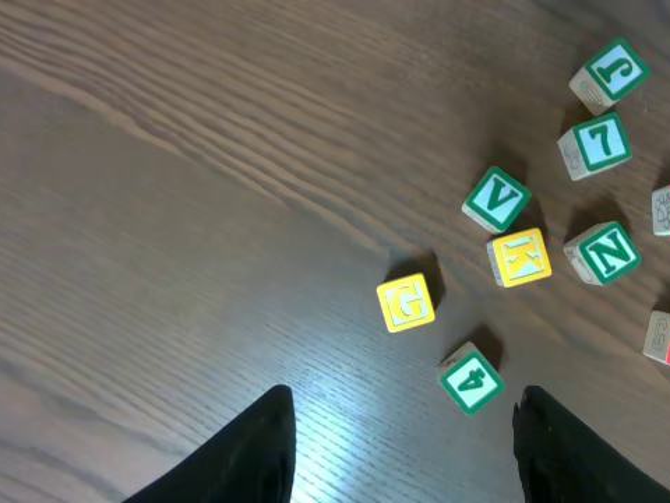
Prompt: distance left right from fingers to the green-framed cube at (499, 197)? Use centimeters.
Response: Right 6.0 cm.

Prompt: Approach-axis distance from fingertips to the yellow-topped cube at (517, 250), please. Use centimeters.
Response: 17.7 cm.

Prompt: Gripper needs to go left or right to reach the yellow-topped cube at (517, 250)?
Response: Right.

